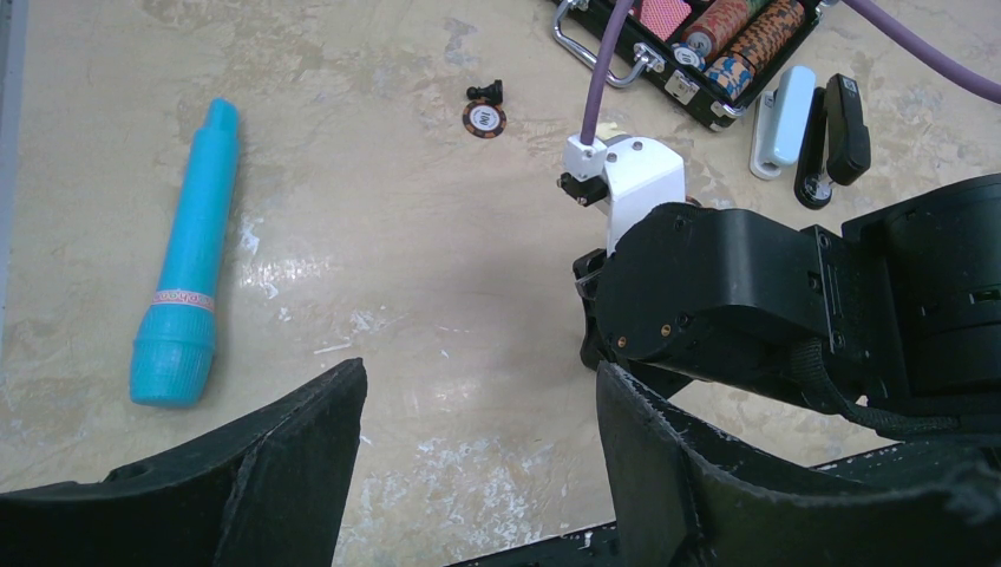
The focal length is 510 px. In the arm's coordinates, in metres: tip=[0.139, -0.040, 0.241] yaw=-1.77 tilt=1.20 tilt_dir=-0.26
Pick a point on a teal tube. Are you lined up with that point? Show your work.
Teal tube: at (175, 337)
Where the gripper would land if lowered straight down: (439, 433)
Offset right in the picture ≈ -0.168 m
Offset up in the picture ≈ 0.051 m
Picture right, in the arm's axes = (cos(yaw), sin(yaw)) = (cos(-1.77), sin(-1.77)) = (-0.198, -0.980)
Picture up, in the arm's axes = (-sin(yaw), cos(yaw)) = (0.980, -0.198)
Move = offset right · picture right + offset up · picture up = -0.168 · (-0.198, -0.980) + 0.051 · (0.980, -0.198) = (0.083, 0.155) m
Goal = tip + move = (0.139, -0.040) + (0.083, 0.155) = (0.222, 0.115) m
Length of the move = √(0.083² + 0.155²) = 0.176 m
Lined up (within 0.02 m)? 0.176 ≥ 0.02, so no
